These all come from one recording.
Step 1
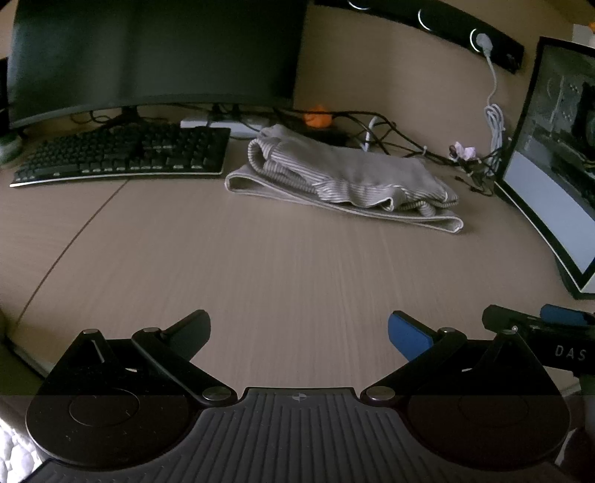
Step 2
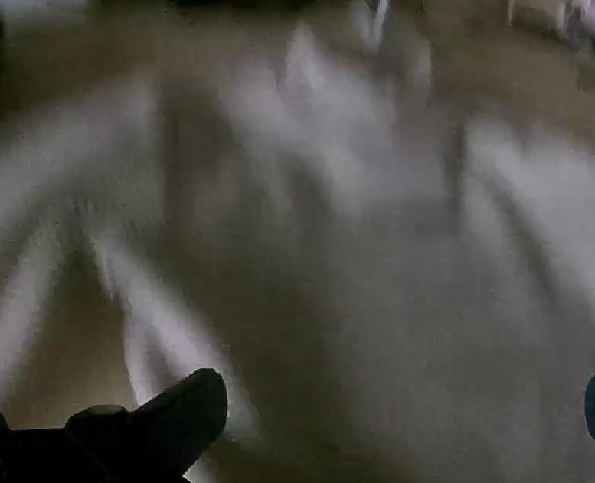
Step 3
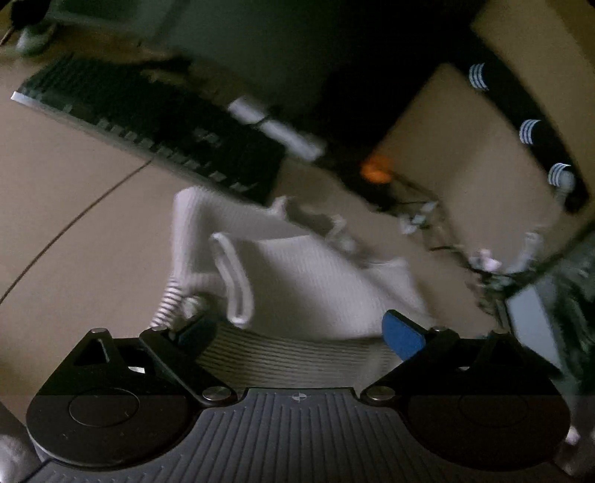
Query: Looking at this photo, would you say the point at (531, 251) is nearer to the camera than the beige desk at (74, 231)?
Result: Nope.
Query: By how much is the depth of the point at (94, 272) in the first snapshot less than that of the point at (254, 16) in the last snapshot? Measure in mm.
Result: 48 millimetres.
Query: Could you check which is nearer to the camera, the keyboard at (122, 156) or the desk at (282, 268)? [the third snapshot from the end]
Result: The desk.
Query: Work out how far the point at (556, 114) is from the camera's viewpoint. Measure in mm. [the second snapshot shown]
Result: About 402 millimetres.
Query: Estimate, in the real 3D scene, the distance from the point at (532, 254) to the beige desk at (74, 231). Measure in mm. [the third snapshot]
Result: About 810 millimetres.
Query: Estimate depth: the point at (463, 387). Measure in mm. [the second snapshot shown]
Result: About 222 millimetres.
